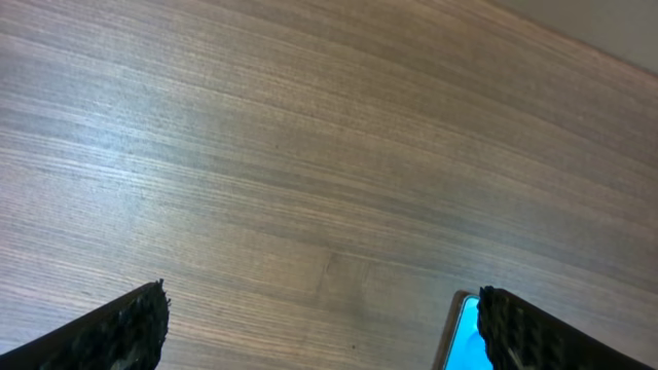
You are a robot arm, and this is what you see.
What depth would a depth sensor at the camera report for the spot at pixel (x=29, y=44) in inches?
10.4 inches
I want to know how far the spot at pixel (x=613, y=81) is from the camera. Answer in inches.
14.3 inches
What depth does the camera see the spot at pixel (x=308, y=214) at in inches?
11.7 inches
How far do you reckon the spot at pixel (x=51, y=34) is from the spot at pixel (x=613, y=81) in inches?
21.5 inches
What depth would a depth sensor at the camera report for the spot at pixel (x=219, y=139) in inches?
11.3 inches
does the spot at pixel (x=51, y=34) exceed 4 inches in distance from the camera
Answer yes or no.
yes
